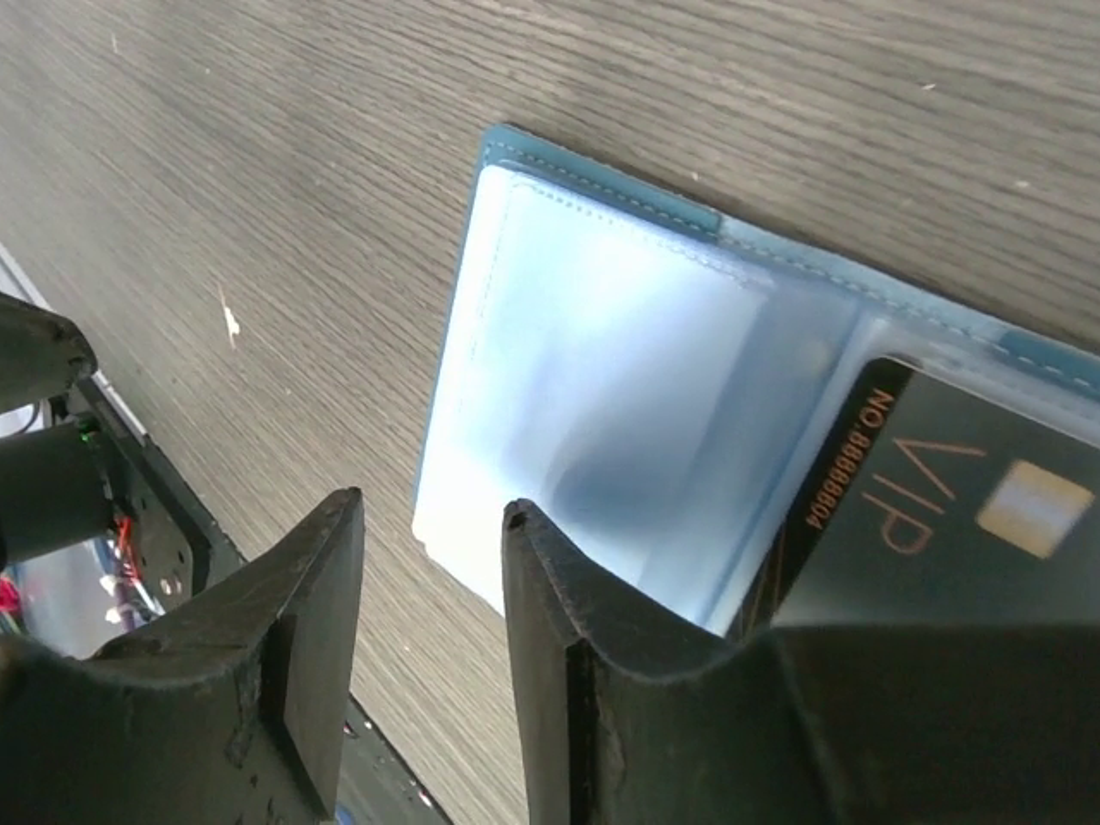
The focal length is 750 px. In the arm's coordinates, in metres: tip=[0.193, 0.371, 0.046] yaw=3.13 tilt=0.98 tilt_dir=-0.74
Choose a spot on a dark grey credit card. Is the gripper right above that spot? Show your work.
Dark grey credit card: pixel (971, 519)
Spot straight below the gripper: (493, 489)
Gap right in the picture: about 0.084 m
Gap up in the picture: about 0.019 m (measured in the arm's xy plane; from this camera angle, the point appears below the landing spot)
Picture right, in the arm's axes = (cos(yaw), sin(yaw)) = (cos(3.13), sin(3.13)) = (-1.000, 0.012)
Picture up, in the arm's axes = (-sin(yaw), cos(yaw)) = (-0.012, -1.000)
Move = gap right * picture right + gap up * picture up = 0.084 * (-1.000, 0.012) + 0.019 * (-0.012, -1.000) = (-0.084, -0.018) m
Goal = tip + move = (0.193, 0.371) + (-0.084, -0.018) = (0.109, 0.353) m
Distance to move = sqrt((-0.084)^2 + (-0.018)^2) = 0.086 m
Lined up (within 0.02 m)? 0.086 >= 0.02, so no
